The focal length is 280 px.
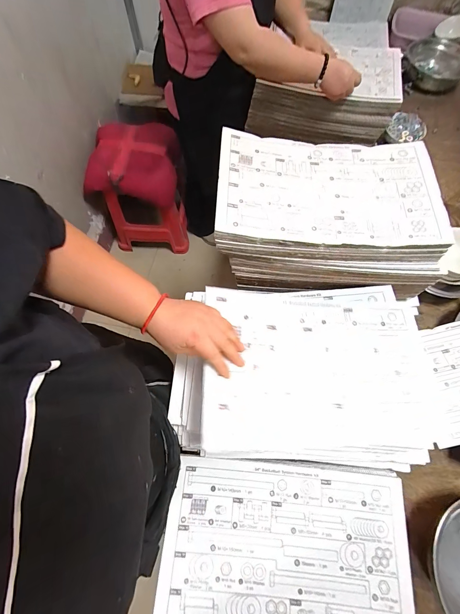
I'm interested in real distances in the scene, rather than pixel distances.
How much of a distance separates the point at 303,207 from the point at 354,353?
27.0 cm

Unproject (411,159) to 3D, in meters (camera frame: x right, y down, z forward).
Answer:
(0.344, -0.280, 0.524)

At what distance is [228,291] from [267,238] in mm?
110

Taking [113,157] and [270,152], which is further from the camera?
[113,157]

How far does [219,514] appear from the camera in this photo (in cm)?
46.9

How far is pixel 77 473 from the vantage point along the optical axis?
7.25 inches

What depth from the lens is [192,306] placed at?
40.0 centimetres

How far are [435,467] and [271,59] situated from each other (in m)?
1.02

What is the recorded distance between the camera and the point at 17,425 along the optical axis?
6.22 inches

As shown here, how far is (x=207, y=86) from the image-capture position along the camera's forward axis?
2.839 ft

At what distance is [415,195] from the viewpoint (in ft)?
1.62

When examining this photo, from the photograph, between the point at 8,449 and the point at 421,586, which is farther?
the point at 421,586

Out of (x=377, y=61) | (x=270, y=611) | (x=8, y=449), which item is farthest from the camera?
(x=377, y=61)

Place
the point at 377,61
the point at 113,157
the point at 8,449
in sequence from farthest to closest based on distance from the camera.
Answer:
the point at 113,157 > the point at 377,61 > the point at 8,449

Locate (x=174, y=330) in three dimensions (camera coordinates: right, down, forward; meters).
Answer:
(-0.073, 0.031, 0.364)

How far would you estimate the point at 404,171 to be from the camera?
514 mm

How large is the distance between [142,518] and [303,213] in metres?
0.47

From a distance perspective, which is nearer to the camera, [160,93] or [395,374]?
[395,374]

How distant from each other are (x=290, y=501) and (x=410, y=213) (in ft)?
1.78

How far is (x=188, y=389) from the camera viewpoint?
1.540 feet

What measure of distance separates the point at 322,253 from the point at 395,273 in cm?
15.0

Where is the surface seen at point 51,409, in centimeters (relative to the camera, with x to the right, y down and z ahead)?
(-11.6, 6.6, 17.9)

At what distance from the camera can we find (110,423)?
215mm
